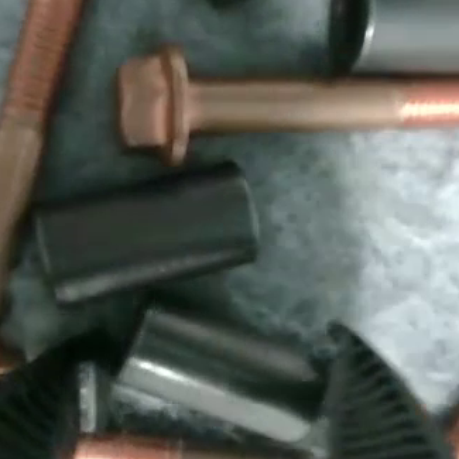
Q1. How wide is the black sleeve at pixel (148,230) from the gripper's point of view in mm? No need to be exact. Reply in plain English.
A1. Something like 16 mm.

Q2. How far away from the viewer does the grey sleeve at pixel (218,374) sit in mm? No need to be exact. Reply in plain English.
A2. The grey sleeve at pixel (218,374) sits about 105 mm away.

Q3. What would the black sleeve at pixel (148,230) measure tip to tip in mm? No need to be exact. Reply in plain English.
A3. I'd put the black sleeve at pixel (148,230) at 33 mm.

